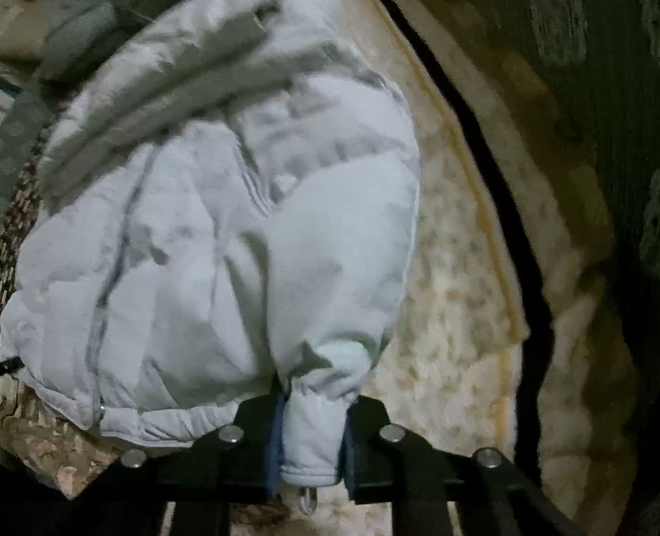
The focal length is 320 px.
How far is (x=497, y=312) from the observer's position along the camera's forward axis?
0.165 metres

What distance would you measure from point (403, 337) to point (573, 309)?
0.343 feet

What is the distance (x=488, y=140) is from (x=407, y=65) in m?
0.126

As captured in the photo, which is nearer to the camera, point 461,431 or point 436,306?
point 461,431

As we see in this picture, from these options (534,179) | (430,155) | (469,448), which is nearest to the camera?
(469,448)

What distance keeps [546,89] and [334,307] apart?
0.262 metres

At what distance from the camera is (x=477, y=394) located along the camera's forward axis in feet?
0.481

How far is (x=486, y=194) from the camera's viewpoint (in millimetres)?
194

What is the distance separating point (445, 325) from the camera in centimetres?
17.4

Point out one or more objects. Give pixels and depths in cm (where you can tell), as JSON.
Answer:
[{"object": "hem", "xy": [309, 447], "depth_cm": 8.3}, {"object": "small ring", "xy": [308, 499]}]

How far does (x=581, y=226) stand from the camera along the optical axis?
0.161 metres

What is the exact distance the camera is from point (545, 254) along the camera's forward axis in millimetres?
165

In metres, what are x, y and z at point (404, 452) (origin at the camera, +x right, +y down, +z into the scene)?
(0.019, 0.046, 0.069)

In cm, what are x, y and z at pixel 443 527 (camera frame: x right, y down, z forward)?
(2.3, 5.0, 4.4)

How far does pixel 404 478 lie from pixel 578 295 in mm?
160

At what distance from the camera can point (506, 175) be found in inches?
7.52

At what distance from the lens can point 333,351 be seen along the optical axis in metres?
0.101

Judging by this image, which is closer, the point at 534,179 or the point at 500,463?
the point at 500,463
